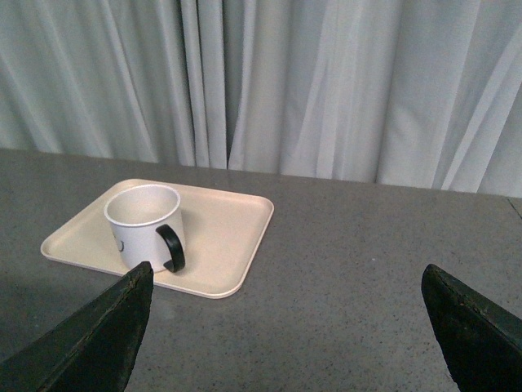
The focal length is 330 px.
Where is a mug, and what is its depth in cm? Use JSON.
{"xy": [142, 212], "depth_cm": 46.5}
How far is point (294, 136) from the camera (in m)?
0.597
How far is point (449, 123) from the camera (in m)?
0.505
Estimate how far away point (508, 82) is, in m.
0.448
